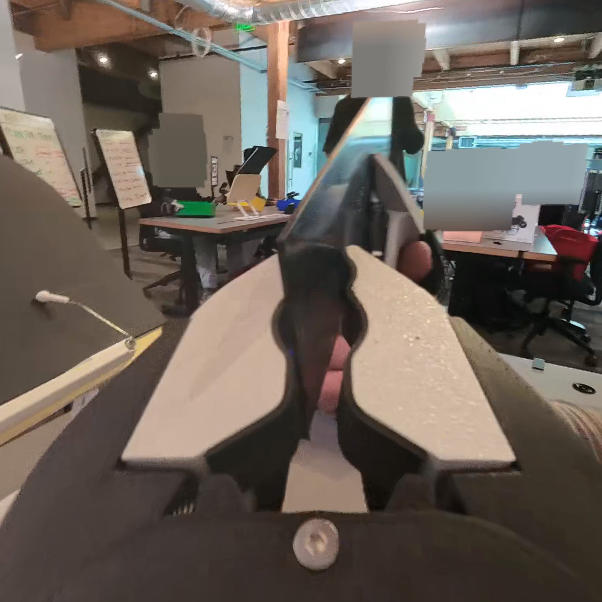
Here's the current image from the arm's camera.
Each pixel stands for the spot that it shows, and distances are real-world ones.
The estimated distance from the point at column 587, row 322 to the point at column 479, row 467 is 372.5 centimetres.
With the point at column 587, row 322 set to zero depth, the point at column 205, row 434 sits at -290.3 centimetres.
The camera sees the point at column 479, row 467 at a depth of 6.2 centimetres.
